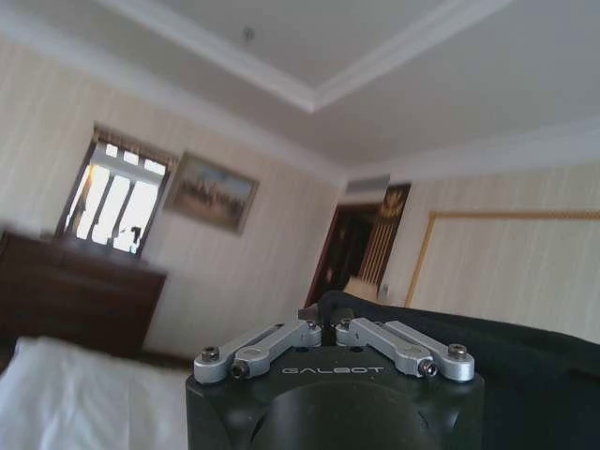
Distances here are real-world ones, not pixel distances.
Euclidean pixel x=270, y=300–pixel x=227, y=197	3.9 ft.
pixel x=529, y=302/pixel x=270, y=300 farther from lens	Pixel x=270, y=300.
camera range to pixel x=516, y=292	6.7 ft.
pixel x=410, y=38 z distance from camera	6.3 ft.
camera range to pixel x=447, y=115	7.9 ft.
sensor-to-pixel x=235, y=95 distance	10.3 ft.
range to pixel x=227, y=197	12.1 ft.
